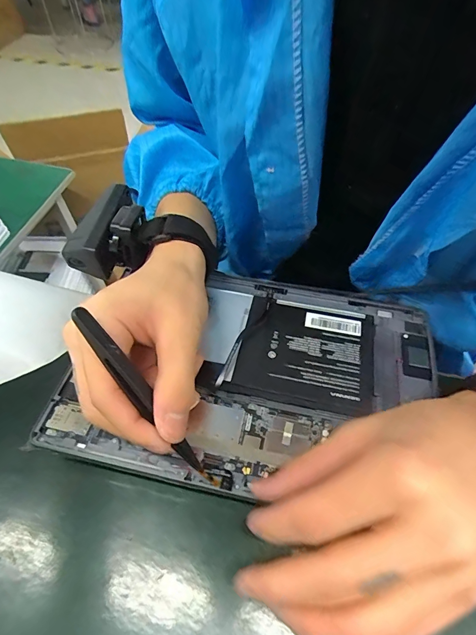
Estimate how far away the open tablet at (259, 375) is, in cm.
26.8
